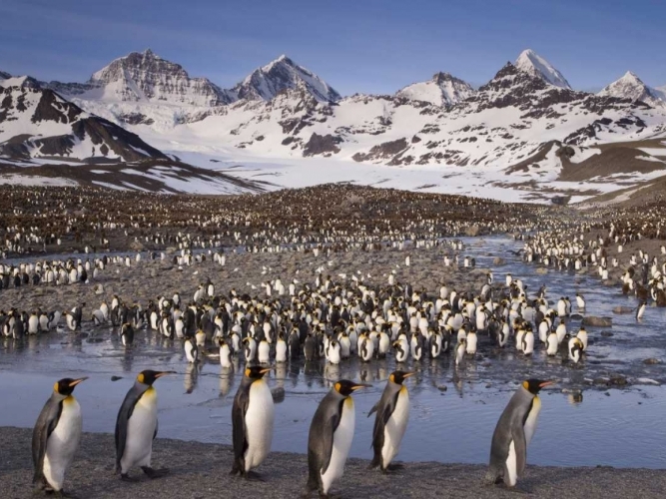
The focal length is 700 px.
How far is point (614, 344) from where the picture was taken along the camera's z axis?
13878mm

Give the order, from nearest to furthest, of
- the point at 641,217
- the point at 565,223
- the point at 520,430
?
the point at 520,430 < the point at 641,217 < the point at 565,223

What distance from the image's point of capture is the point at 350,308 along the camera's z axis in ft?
54.1

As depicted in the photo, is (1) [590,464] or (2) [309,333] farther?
(2) [309,333]

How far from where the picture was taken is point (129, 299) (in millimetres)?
19787

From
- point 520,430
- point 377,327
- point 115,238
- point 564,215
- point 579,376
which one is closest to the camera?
point 520,430

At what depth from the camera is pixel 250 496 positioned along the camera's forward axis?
596cm

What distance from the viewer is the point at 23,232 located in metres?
37.9

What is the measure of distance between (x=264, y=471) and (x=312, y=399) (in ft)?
12.5

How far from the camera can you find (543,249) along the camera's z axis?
31.3 metres

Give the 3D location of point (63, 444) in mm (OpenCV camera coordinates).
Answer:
(-2292, 1660, 5983)

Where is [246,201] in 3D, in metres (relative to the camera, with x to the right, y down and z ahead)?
(-8.77, -4.89, 70.75)

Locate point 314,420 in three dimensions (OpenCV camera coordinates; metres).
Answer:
(-0.17, 1.50, 6.14)

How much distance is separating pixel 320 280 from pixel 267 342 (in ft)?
28.3

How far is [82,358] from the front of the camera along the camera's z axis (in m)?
13.6

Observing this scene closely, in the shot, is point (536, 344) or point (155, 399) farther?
point (536, 344)

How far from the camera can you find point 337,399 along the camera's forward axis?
610 cm

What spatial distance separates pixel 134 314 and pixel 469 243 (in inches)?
1135

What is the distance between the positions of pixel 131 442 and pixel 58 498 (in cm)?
73

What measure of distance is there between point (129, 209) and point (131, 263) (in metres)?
27.8

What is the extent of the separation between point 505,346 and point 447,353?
4.65ft

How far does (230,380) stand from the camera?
11.8 m

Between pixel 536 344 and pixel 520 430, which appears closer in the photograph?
pixel 520 430
